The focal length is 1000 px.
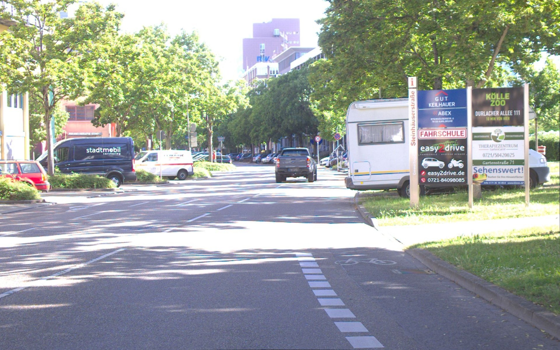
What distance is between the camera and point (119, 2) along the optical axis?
43779 millimetres

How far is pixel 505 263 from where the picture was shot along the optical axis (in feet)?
40.8

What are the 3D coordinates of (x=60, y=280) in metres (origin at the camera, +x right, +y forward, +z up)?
(-2.65, 12.16, -1.32)

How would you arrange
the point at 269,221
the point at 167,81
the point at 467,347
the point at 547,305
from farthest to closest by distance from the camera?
1. the point at 167,81
2. the point at 269,221
3. the point at 547,305
4. the point at 467,347

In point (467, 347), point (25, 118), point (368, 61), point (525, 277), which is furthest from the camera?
point (25, 118)

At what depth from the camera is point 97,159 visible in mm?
47180

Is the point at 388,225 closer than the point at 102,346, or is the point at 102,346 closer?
the point at 102,346

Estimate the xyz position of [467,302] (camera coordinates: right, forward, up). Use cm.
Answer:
(199, 1049, -136)

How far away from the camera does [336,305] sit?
10287 millimetres

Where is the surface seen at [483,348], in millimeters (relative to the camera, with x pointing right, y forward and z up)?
(1635, 7967, -1402)

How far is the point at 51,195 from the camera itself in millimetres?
35595

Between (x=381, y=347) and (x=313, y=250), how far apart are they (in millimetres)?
8036

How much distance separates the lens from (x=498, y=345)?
8094 millimetres

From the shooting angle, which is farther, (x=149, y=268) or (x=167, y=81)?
(x=167, y=81)

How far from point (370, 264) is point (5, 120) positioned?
46207 millimetres

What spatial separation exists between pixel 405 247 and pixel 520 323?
288 inches

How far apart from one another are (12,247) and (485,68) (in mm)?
12975

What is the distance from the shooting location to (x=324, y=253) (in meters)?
15.7

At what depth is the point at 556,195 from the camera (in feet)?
86.7

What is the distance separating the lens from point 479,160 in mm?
23441

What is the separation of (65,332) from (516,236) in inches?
377

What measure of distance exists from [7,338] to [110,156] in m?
39.5

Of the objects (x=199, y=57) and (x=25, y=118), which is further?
(x=199, y=57)
